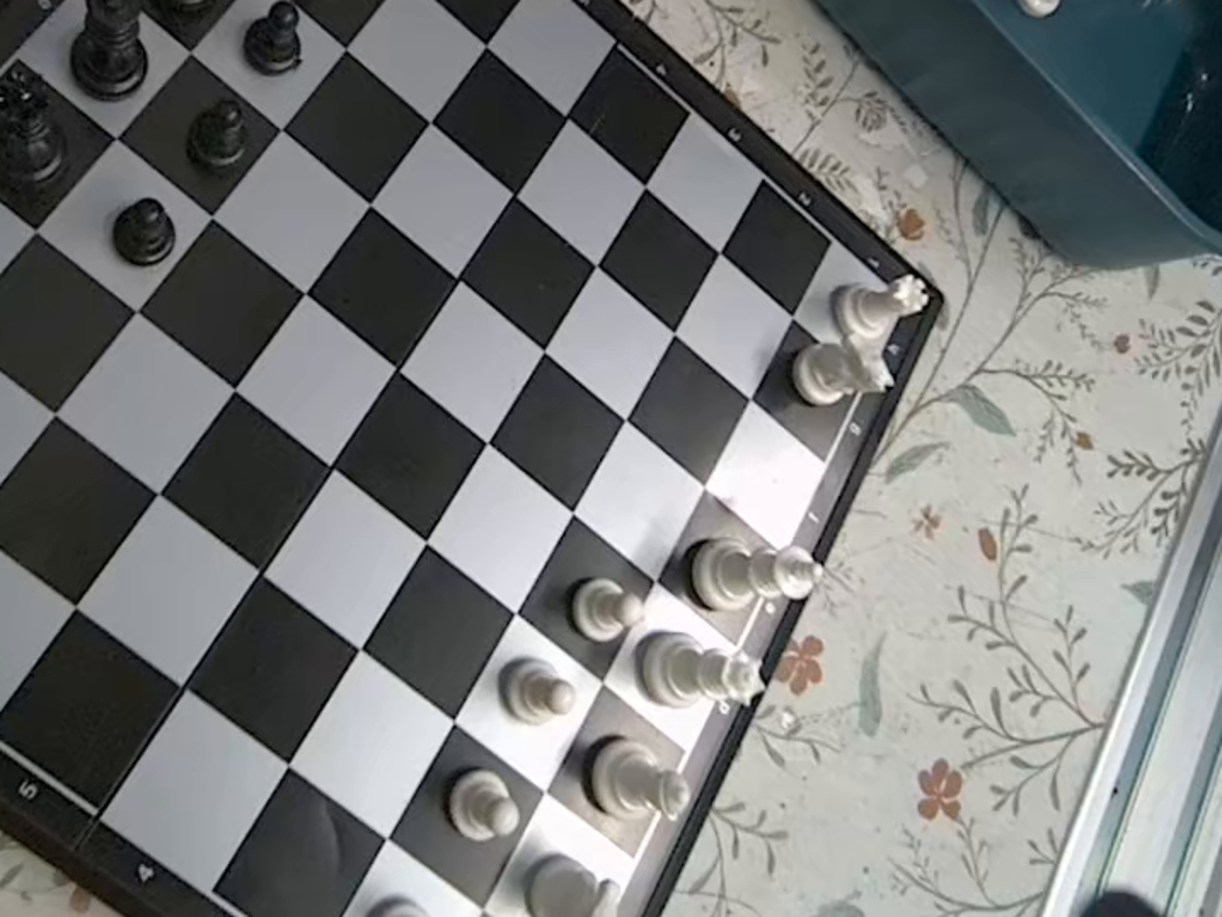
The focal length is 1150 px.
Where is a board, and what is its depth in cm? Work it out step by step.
Position in the image: (242, 486)
Opposite edges: (22, 839), (618, 1)
Span in pixels = sqrt((618 - 22)**2 + (839 - 1)**2) = 1028 px
True span ~ 27.8 cm
Distance = focal length * true span / span in pixels = 1150 * 27.8 / 1028 = 31.1 cm
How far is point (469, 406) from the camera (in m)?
0.329
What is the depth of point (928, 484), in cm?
40.0
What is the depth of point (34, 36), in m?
0.307
